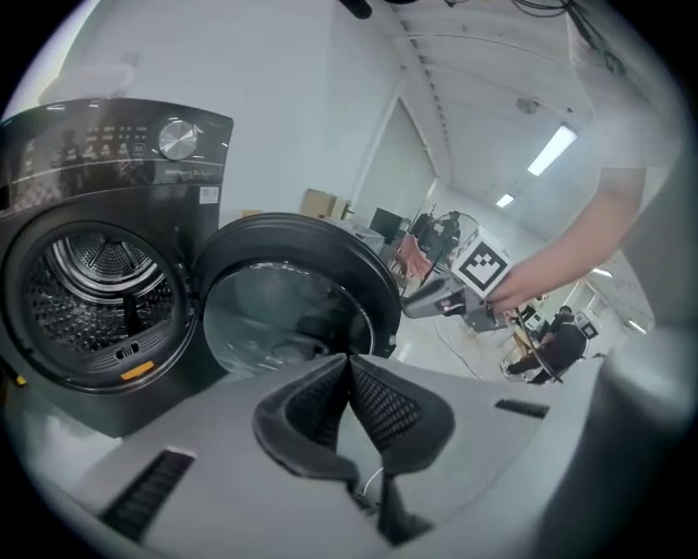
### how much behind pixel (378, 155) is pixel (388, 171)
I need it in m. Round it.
0.4 m.

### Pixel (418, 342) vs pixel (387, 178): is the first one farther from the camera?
No.

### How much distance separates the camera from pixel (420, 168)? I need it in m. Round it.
3.3 m.

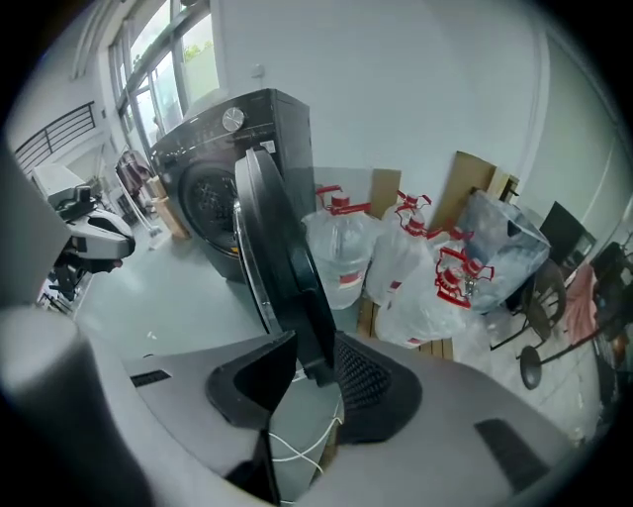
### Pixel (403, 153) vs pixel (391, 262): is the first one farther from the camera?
Yes.

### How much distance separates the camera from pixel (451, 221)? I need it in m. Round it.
1.0 m.

